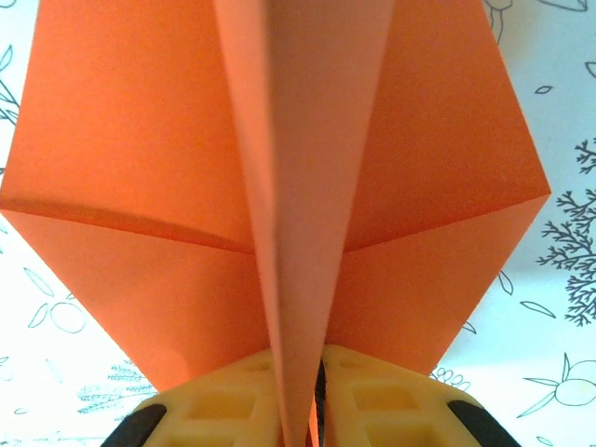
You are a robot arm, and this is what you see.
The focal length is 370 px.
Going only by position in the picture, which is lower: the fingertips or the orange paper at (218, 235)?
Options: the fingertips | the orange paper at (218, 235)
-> the fingertips
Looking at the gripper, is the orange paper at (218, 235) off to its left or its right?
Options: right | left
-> left
